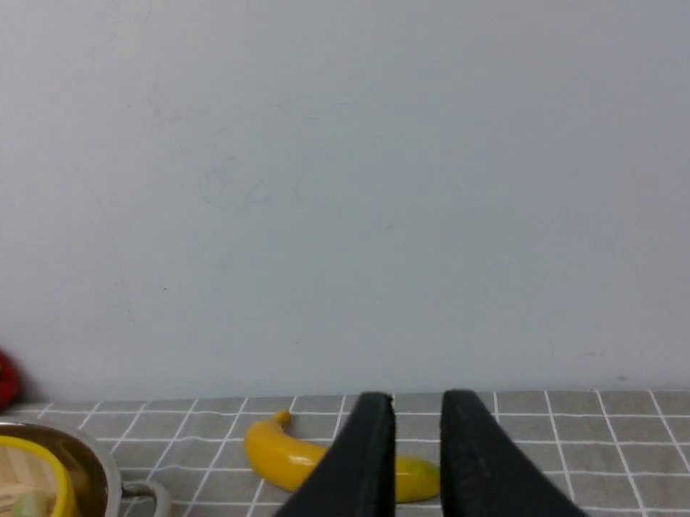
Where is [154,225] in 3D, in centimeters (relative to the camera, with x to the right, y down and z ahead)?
(-16.5, -2.9, 58.4)

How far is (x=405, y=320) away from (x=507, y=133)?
19.0cm

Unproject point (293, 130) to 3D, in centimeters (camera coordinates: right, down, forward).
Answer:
(-4.1, -10.2, 52.8)

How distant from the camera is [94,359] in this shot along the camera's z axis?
655 millimetres

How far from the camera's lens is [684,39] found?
0.45 m

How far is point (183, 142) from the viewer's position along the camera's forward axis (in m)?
0.55

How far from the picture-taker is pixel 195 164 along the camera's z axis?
0.55 m

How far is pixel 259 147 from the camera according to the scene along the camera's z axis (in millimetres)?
539

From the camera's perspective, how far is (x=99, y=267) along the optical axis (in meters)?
0.61

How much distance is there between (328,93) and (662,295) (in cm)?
32.5

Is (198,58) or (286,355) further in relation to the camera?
(286,355)

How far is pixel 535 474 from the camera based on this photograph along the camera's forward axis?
0.08m

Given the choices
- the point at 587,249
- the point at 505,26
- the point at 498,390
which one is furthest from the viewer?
the point at 498,390

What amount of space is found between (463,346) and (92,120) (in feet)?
1.21

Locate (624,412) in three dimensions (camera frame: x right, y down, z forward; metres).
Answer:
(0.243, 0.135, 0.551)

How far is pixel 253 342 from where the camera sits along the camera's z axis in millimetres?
620

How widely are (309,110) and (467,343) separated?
0.813 feet

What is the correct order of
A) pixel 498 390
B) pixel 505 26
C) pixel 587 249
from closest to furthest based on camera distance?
pixel 505 26 → pixel 587 249 → pixel 498 390

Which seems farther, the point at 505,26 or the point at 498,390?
the point at 498,390

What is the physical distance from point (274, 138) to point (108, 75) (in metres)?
0.14

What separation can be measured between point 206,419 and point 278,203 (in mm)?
225

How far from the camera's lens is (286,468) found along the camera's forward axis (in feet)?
1.61
